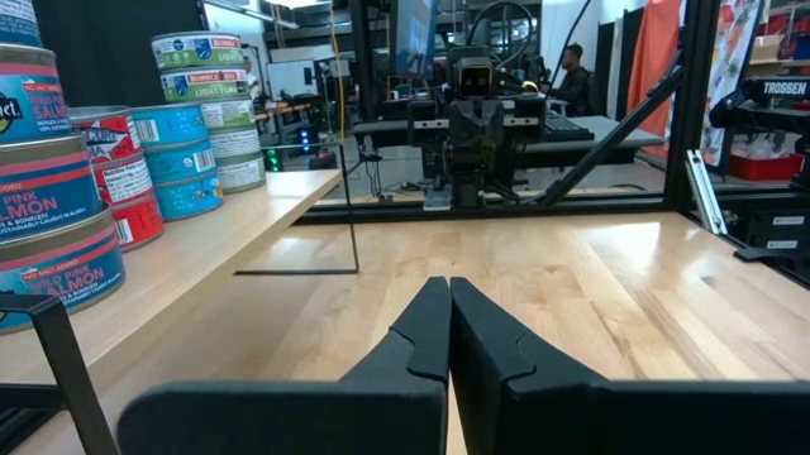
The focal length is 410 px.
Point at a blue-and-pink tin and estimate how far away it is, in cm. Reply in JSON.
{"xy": [170, 124], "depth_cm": 34.2}
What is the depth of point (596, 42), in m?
4.844
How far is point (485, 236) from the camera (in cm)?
69.1
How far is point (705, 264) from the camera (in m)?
0.535
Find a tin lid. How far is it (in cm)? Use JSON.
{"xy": [18, 152], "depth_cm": 18.7}
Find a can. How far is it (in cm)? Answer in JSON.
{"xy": [63, 263], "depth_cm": 20.6}
